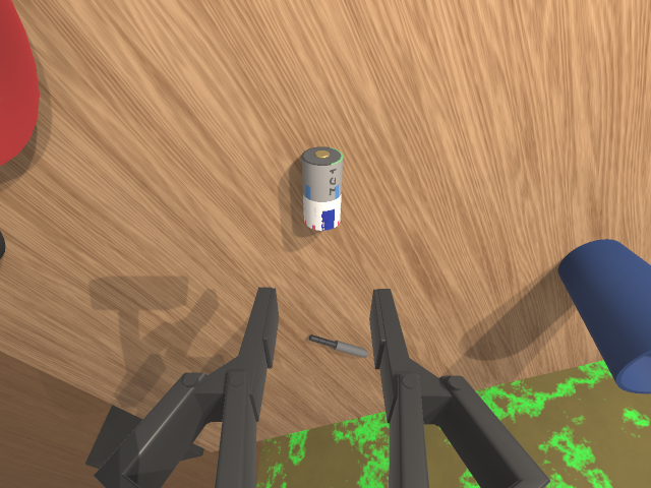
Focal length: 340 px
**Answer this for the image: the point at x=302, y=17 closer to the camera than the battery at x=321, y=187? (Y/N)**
Y.

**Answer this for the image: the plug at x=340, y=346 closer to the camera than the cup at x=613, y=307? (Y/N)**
N.

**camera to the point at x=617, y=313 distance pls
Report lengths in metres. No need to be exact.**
The depth is 0.23 m.

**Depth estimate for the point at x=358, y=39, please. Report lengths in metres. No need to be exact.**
About 0.19 m.

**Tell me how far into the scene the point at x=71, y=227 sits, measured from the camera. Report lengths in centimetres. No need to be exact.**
That's 27 cm.

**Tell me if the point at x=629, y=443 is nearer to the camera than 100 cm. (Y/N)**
Y.

